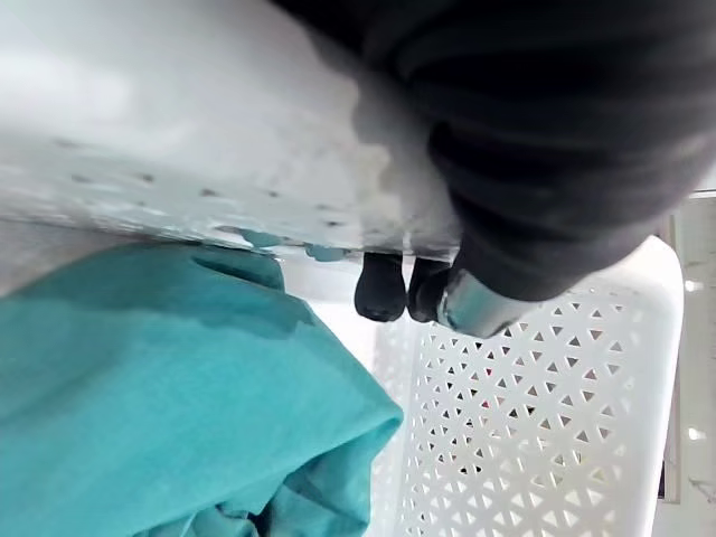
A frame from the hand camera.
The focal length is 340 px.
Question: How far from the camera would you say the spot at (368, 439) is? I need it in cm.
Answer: 17cm

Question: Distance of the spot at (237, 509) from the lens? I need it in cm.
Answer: 13cm

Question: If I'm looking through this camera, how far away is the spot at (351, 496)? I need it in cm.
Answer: 16cm

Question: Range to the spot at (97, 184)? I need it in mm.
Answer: 66mm

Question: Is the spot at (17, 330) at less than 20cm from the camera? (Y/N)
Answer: Y

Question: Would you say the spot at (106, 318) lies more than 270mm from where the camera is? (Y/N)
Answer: N

